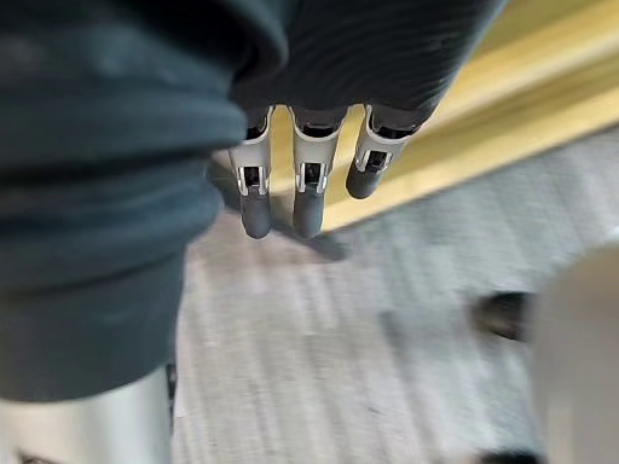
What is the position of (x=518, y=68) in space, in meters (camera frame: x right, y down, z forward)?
(0.148, -0.116, 0.274)

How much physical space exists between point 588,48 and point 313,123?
24.6 centimetres

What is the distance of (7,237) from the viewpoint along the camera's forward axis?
43 mm

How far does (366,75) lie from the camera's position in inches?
3.13

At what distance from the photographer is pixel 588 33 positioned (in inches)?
10.25

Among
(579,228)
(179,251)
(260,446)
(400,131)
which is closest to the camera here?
(179,251)

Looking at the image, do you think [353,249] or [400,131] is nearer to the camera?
[400,131]

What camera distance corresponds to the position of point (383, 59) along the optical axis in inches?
2.95

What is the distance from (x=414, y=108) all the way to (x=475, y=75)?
0.22 m

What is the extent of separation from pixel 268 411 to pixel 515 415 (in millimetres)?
361

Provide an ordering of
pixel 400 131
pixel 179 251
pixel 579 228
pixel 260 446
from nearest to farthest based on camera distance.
pixel 179 251, pixel 400 131, pixel 579 228, pixel 260 446

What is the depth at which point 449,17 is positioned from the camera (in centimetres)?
6.6

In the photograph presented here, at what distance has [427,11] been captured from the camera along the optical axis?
64 mm

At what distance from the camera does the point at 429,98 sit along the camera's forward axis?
0.308ft

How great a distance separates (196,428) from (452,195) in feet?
1.93

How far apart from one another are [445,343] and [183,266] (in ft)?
1.77

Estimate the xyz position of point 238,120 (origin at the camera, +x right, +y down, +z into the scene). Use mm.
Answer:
(-12, -19, 60)

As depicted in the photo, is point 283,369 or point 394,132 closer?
point 394,132

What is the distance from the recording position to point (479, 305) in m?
0.53

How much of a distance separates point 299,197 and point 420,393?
466 mm

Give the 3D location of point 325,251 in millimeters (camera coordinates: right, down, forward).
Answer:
(26, 33, 609)

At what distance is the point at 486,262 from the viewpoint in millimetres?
533

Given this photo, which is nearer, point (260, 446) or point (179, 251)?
point (179, 251)
